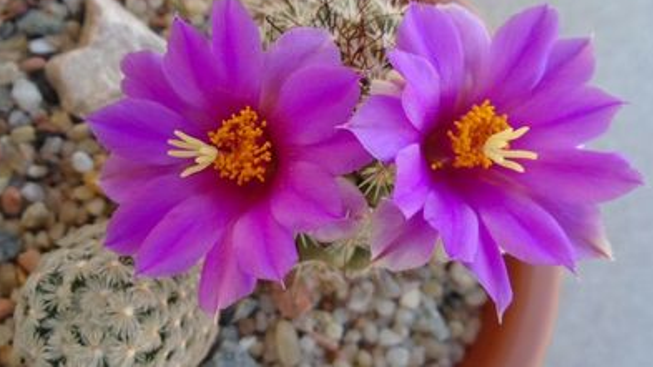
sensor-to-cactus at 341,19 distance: 280 millimeters.
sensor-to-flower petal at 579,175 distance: 236 millimeters.
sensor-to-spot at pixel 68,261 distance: 284 millimeters.
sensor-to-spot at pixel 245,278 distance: 238 millimeters.
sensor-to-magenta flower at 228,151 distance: 246 millimeters.
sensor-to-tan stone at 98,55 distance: 333 millimeters.
